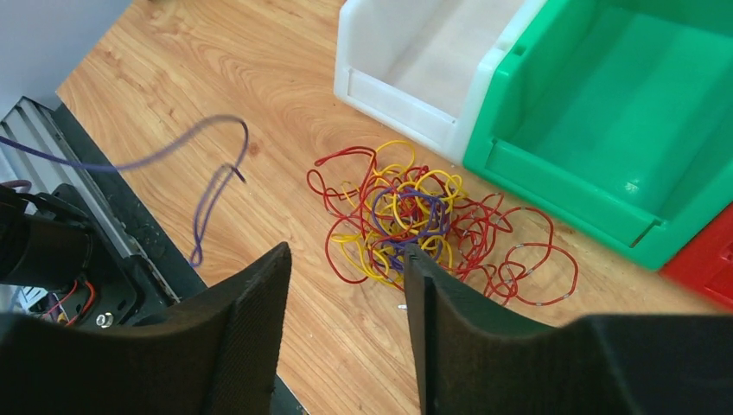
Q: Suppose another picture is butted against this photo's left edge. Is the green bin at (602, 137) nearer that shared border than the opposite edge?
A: no
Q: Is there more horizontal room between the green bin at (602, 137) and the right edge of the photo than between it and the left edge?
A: no
